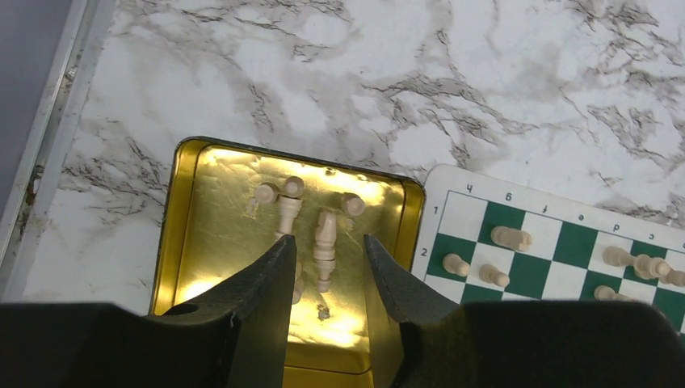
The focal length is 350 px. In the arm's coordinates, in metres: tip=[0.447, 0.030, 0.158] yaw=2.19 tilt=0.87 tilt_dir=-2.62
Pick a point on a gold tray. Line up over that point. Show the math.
Gold tray: pixel (217, 229)
Where the gripper would land: (316, 220)
Error right in the picture ≈ -0.078 m
Error up in the picture ≈ -0.006 m
Picture right, in the arm's axes = (cos(yaw), sin(yaw)) = (cos(2.19), sin(2.19)) = (-0.580, 0.814)
Picture up, in the arm's axes = (-sin(yaw), cos(yaw)) = (-0.814, -0.580)
Move = error right × picture right + error up × picture up = -0.078 × (-0.580, 0.814) + (-0.006) × (-0.814, -0.580) = (0.050, -0.060) m
Goal = tip + move = (0.447, 0.030) + (0.050, -0.060) = (0.497, -0.030) m
Distance to move = √(0.050² + (-0.060)²) = 0.078 m
Lined up before moving (within 0.02 m)? 0.078 ≥ 0.02, so no
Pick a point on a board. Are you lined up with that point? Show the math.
Board: pixel (560, 270)
Where the gripper would land: (316, 220)
Error right in the picture ≈ 0.219 m
Error up in the picture ≈ -0.047 m
Picture right, in the arm's axes = (cos(yaw), sin(yaw)) = (cos(2.19), sin(2.19)) = (-0.580, 0.814)
Picture up, in the arm's axes = (-sin(yaw), cos(yaw)) = (-0.814, -0.580)
Move = error right × picture right + error up × picture up = 0.219 × (-0.580, 0.814) + (-0.047) × (-0.814, -0.580) = (-0.089, 0.206) m
Goal = tip + move = (0.447, 0.030) + (-0.089, 0.206) = (0.358, 0.236) m
Distance to move = √((-0.089)² + 0.206²) = 0.224 m
Lined up (within 0.02 m)? 0.224 ≥ 0.02, so no
